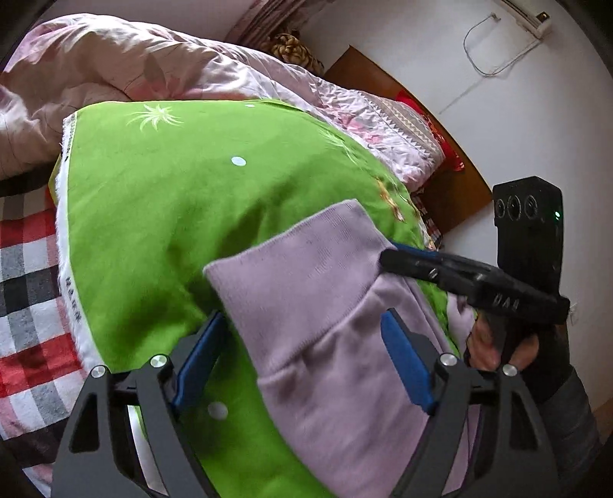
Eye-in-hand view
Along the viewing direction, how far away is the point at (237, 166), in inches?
5.8

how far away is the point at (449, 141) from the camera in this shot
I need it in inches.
45.6

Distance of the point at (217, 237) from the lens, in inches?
4.6

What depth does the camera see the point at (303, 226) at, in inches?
5.7

